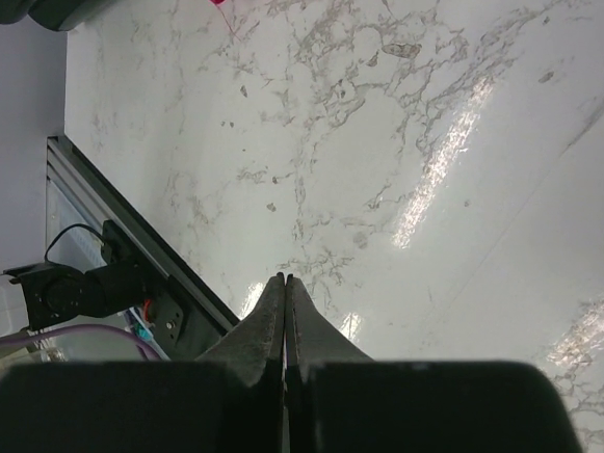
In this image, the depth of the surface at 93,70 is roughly 0.515 metres.
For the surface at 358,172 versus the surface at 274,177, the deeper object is the surface at 274,177.
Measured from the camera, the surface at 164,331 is 0.521 metres away.
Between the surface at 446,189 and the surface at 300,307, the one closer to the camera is the surface at 300,307.
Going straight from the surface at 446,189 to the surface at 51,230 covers 0.733 metres.
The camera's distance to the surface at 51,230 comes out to 0.737 metres.
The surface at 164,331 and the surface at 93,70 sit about 0.351 metres from each other.
